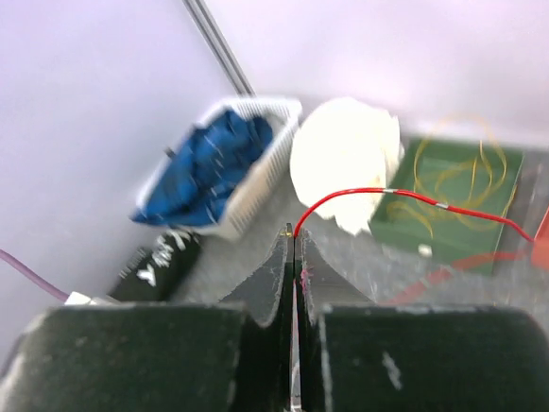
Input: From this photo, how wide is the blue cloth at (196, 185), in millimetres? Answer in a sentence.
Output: The width of the blue cloth at (196, 185) is 118 millimetres.
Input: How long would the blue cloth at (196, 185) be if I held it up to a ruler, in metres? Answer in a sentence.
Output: Along its longest axis, the blue cloth at (196, 185) measures 0.252 metres.
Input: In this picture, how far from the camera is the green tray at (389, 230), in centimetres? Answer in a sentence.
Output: The estimated depth of the green tray at (389, 230) from the camera is 56.7 centimetres.
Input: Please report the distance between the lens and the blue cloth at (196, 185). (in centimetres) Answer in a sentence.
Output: Seen from the camera, the blue cloth at (196, 185) lies at a depth of 61.9 centimetres.
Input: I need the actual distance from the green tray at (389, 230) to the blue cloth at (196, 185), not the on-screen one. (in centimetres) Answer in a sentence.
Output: The straight-line distance between the green tray at (389, 230) and the blue cloth at (196, 185) is 32.4 centimetres.
